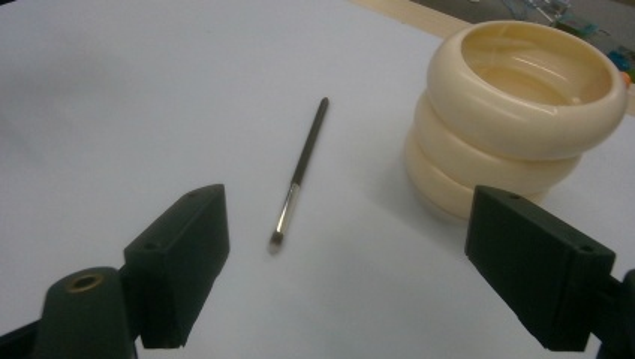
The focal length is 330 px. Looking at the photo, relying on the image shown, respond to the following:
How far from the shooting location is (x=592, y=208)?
24.0 centimetres

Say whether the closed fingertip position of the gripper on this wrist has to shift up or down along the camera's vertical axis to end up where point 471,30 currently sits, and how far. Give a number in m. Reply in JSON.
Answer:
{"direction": "up", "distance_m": 0.097}

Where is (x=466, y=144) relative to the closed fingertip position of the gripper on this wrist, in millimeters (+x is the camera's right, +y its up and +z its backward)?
(77, 27, -74)

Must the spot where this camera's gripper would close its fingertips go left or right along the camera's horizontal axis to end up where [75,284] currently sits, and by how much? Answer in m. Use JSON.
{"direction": "left", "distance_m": 0.054}

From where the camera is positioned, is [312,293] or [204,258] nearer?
[204,258]

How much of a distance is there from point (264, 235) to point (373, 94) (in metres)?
0.173

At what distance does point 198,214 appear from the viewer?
0.255 feet

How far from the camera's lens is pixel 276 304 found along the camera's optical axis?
0.648 ft

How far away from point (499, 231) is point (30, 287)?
0.857 feet

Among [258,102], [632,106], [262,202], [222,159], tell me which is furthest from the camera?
[632,106]

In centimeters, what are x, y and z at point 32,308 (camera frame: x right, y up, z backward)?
(-17.2, -7.8, -19.5)

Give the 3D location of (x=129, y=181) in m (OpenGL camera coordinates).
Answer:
(-0.145, -0.002, -0.250)

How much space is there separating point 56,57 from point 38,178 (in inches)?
6.55

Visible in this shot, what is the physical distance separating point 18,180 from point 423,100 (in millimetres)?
307

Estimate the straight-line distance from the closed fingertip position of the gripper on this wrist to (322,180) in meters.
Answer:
0.140

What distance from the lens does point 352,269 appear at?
0.210 metres

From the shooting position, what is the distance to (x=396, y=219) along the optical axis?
232mm

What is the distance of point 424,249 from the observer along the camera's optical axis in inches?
8.62

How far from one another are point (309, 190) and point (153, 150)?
0.445 ft

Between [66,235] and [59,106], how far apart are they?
0.145m

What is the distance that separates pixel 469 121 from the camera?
0.173 meters

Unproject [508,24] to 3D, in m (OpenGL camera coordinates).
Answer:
(0.121, 0.098, -0.204)

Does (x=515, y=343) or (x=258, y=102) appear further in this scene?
(x=258, y=102)

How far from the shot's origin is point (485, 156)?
0.182 meters

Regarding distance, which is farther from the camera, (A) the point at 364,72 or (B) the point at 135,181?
(A) the point at 364,72

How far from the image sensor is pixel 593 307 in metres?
0.068

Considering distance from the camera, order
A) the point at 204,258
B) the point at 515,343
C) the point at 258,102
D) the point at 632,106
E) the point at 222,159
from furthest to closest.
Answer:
1. the point at 632,106
2. the point at 258,102
3. the point at 222,159
4. the point at 515,343
5. the point at 204,258
